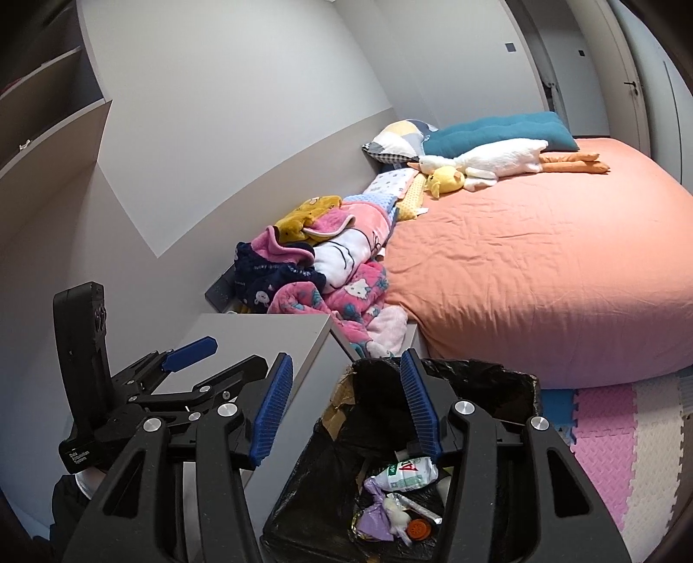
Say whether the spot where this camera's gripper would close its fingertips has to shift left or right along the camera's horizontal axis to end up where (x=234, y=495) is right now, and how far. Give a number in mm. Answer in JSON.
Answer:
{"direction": "left", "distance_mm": 29}

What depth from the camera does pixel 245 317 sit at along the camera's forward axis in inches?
22.36

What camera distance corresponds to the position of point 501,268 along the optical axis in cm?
71.9

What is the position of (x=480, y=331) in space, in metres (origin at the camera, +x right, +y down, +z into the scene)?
(0.373, 0.112, 0.679)

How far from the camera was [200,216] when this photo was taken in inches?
28.16

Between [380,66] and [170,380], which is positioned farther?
[380,66]

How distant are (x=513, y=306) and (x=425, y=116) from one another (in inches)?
93.21

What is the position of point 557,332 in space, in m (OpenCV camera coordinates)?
(0.572, 0.112, 0.553)

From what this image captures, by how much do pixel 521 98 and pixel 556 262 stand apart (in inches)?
86.98

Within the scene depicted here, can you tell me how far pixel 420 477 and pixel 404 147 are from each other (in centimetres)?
171.9

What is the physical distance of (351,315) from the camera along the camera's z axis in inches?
28.28

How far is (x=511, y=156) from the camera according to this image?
1024mm

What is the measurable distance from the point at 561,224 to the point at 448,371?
77.5 centimetres

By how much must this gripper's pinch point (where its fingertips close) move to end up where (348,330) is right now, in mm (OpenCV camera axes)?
(-1, 52, 478)

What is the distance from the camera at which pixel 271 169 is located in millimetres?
960

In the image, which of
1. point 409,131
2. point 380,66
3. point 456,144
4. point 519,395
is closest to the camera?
point 519,395

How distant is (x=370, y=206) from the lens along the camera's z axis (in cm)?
101.1

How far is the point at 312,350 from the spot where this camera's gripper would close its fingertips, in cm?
28.0

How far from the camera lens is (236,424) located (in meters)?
0.073

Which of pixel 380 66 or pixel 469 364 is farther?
pixel 380 66

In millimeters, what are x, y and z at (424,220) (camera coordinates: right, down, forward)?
(342, -319, 1127)

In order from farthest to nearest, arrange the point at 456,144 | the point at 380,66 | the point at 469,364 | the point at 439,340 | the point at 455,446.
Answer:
the point at 380,66 > the point at 456,144 > the point at 439,340 > the point at 469,364 > the point at 455,446

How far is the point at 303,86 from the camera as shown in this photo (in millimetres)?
1122

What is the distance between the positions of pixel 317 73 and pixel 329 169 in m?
0.727

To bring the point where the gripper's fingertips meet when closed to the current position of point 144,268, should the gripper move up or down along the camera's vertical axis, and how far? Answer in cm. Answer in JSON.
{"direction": "up", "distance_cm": 9.8}

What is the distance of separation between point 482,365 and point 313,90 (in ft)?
5.158

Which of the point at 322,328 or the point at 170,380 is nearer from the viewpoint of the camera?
the point at 322,328
